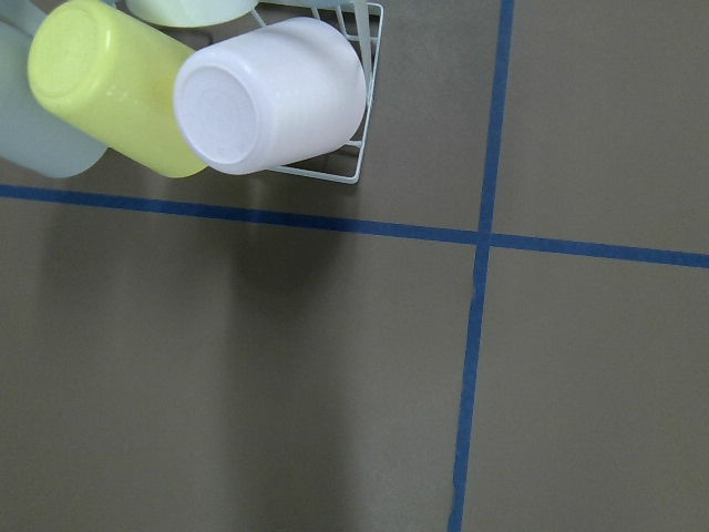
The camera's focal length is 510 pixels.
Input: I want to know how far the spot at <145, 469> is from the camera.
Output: 38.2 centimeters
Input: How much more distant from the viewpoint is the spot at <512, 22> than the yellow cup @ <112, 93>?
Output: 14.7 centimeters
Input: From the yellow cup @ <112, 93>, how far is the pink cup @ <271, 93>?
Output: 7.5 centimeters
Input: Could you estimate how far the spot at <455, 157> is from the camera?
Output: 37.8 centimeters
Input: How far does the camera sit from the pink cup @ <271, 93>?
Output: 22.3 centimeters
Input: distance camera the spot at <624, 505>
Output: 36.5 centimeters
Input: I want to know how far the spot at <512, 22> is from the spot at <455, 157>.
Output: 11.0 centimeters
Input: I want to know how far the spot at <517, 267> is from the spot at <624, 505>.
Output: 18.6 centimeters
